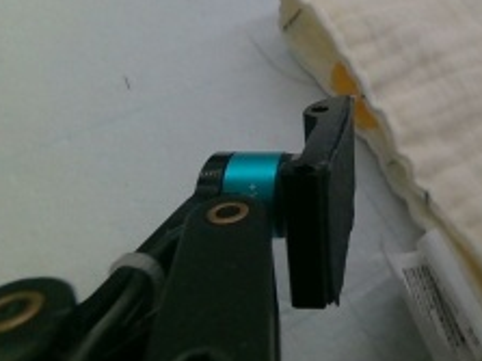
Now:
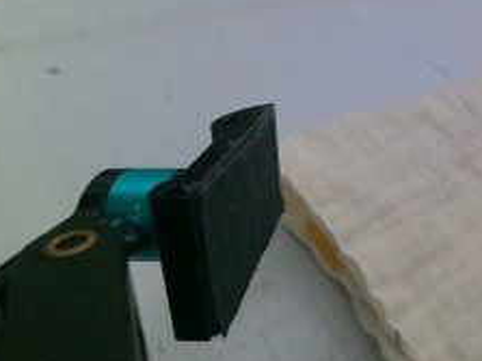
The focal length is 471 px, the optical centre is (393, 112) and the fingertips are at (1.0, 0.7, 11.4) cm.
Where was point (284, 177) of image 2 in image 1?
[310, 7]
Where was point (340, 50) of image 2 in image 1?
out of view
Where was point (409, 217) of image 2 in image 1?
[461, 66]
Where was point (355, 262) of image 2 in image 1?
[384, 115]
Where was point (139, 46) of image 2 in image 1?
out of view
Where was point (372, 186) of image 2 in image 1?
[417, 28]
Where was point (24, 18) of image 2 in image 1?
out of view
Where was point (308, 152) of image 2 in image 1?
out of view
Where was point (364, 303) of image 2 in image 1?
[393, 164]
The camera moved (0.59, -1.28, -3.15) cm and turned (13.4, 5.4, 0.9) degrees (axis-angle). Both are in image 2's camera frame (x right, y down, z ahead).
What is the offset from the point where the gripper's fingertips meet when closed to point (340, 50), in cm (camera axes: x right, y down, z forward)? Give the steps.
In image 1: out of view, so can't triangulate
Depth ~ 28.8 cm
Right of the camera = (x - centre x) * depth / focal length = (340 - 393) * 28.8 / 471 = -3.2 cm
Down from the camera = (y - centre y) * depth / focal length = (50 - 112) * 28.8 / 471 = -3.8 cm
Offset = (right, down, depth) - fingertips = (-3.2, -3.8, 28.8) - (1.0, 0.7, 11.4) = (-4.2, -4.5, 17.4) cm
Is that point where the fingertips would close? no
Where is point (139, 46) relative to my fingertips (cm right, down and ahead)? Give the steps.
In image 1: out of view, so can't triangulate
Depth ~ 25.6 cm
Right of the camera = (x - centre x) * depth / focal length = (139 - 393) * 25.6 / 471 = -13.8 cm
Down from the camera = (y - centre y) * depth / focal length = (46 - 112) * 25.6 / 471 = -3.6 cm
Offset = (right, down, depth) - fingertips = (-13.8, -3.6, 25.6) - (1.0, 0.7, 11.4) = (-14.8, -4.3, 14.2) cm
Is that point where the fingertips would close? no
